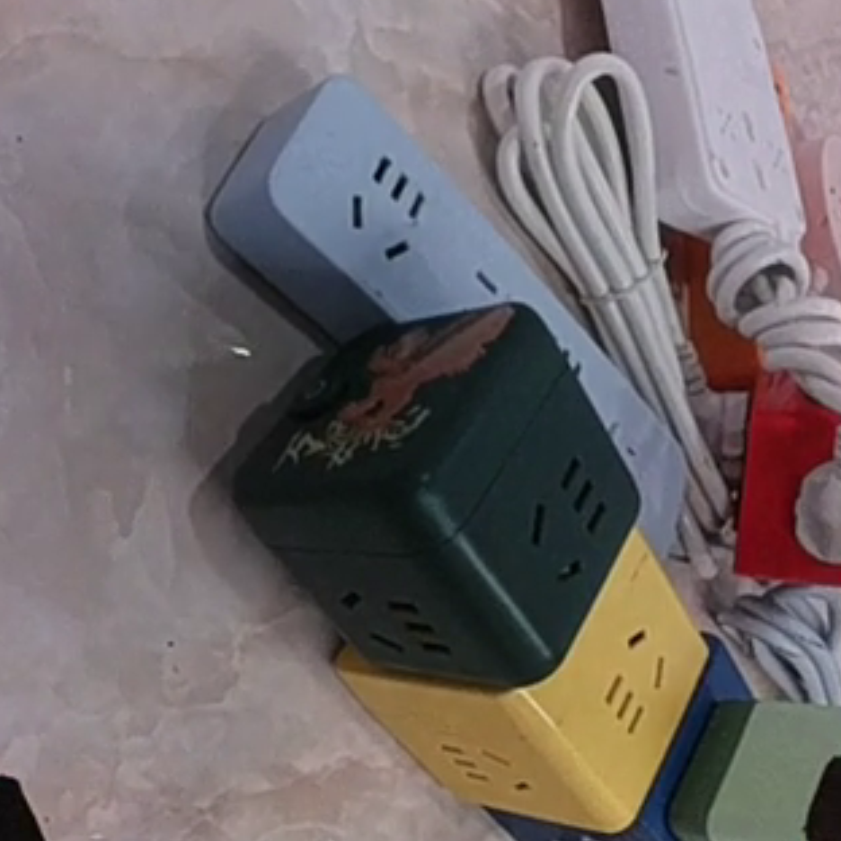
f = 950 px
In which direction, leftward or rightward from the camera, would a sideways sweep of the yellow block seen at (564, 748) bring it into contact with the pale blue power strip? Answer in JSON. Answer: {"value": "leftward"}
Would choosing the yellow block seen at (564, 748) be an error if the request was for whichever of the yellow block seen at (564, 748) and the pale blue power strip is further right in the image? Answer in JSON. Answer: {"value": "no"}
